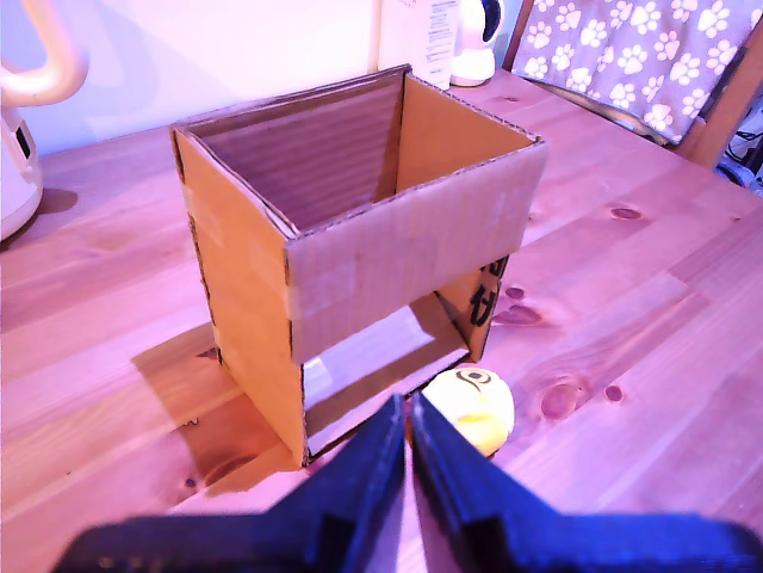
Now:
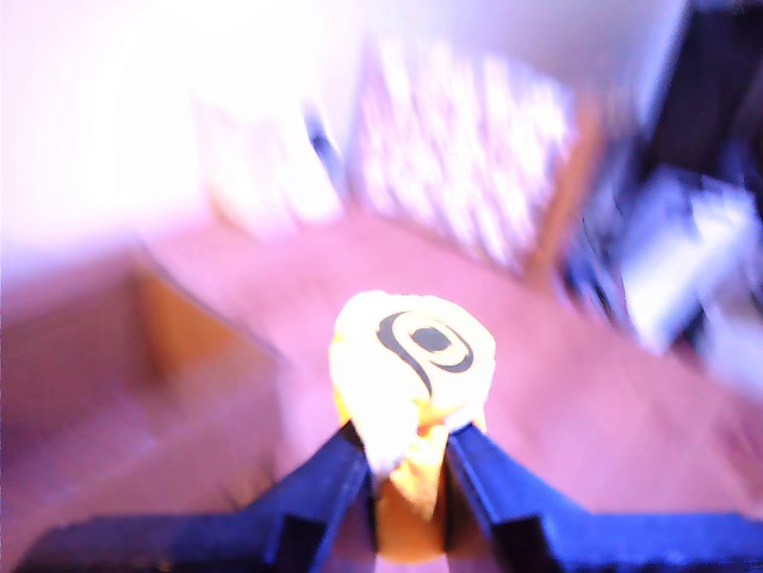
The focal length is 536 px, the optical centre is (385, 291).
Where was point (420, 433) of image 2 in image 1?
moved
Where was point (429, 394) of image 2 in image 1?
moved
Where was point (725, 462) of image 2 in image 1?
out of view
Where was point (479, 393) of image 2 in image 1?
moved
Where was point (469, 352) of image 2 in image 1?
moved
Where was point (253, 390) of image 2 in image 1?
[516, 177]
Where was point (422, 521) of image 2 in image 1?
moved
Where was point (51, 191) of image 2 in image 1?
[241, 46]
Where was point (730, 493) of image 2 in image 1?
out of view
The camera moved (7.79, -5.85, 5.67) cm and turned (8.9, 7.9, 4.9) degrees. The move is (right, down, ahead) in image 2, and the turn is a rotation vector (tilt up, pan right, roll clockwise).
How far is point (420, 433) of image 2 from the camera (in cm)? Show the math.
Match in image 1: it moved, so can't triangulate
Estimated depth ≈ 9.7 cm
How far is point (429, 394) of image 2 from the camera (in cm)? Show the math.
Match in image 1: it moved, so can't triangulate
Estimated depth ≈ 9.7 cm
